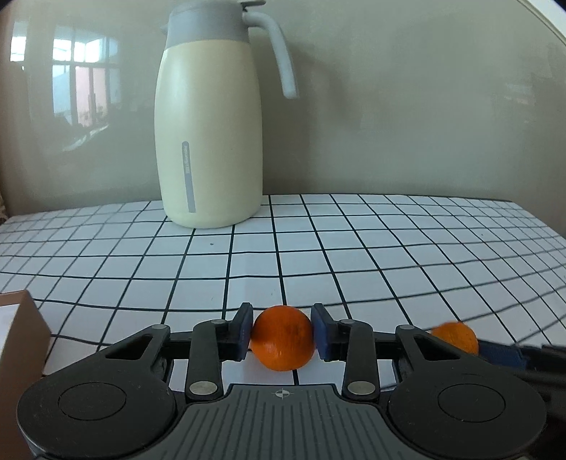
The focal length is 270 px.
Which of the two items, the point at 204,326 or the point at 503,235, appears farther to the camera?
the point at 503,235

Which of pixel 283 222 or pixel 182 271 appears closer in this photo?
pixel 182 271

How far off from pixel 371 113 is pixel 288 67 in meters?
0.197

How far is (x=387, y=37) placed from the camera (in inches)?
13.10

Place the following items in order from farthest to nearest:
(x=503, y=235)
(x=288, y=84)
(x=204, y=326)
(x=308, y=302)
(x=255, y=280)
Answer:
(x=503, y=235) → (x=288, y=84) → (x=255, y=280) → (x=308, y=302) → (x=204, y=326)

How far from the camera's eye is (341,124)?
39.8cm

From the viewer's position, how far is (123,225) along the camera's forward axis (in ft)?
1.035

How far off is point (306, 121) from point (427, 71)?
9.52 inches

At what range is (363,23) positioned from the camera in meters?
0.322

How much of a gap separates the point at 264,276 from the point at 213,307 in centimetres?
5.6

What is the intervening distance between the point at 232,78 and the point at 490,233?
402 mm

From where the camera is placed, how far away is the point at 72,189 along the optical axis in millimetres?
390

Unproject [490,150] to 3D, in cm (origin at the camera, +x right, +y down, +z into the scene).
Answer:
(43.8, -17.7, 42.8)

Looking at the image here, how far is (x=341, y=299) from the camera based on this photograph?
209 mm

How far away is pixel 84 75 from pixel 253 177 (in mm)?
364

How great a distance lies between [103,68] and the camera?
1.016ft

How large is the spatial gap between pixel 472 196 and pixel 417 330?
1.764 ft

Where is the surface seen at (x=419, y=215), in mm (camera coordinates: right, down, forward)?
(199, -23, 359)

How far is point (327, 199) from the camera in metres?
0.397

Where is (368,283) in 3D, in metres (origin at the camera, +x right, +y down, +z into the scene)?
(0.076, 0.047, 0.227)

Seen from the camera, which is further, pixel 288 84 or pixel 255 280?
pixel 288 84

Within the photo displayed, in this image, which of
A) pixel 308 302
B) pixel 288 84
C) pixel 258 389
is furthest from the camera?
pixel 288 84

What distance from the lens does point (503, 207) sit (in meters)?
0.417
